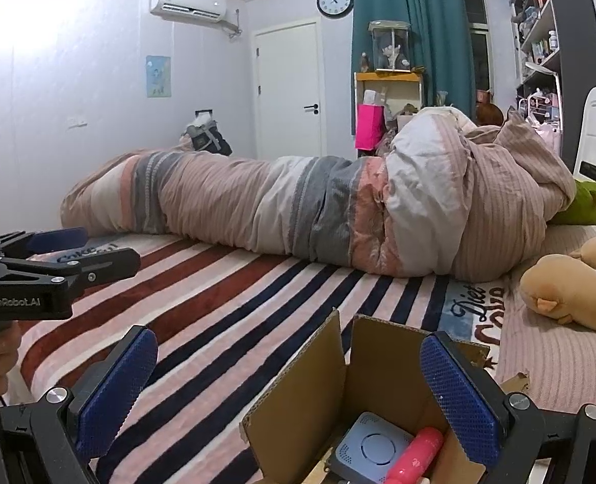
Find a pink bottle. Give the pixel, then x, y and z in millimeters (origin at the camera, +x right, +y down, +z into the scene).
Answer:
(409, 465), at (106, 208, 226)

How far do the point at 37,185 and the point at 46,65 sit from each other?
0.914m

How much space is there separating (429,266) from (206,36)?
323.9cm

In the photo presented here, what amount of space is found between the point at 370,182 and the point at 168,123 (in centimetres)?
252.9

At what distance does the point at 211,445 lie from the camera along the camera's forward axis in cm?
31.2

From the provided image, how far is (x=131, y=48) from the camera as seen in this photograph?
204.0 centimetres

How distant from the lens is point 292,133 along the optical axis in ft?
11.100

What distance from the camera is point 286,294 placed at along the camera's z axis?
0.653m

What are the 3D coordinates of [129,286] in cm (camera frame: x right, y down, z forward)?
(-39.5, 10.6, 66.0)

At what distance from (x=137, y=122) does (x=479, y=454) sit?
9.433ft

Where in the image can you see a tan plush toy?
[592,287]

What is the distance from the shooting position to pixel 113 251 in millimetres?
168

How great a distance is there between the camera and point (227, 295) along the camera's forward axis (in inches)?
25.52

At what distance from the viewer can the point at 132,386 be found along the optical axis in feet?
0.293

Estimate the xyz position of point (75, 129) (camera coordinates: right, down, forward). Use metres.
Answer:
(-1.684, -0.866, 1.841)

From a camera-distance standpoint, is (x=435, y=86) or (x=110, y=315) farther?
(x=435, y=86)

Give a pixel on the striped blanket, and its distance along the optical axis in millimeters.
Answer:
[245, 302], 626 millimeters

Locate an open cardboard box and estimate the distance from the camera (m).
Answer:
(302, 424), 0.244 m

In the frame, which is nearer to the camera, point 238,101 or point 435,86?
point 435,86

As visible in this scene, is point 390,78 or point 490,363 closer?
point 490,363

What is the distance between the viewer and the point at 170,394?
384 mm
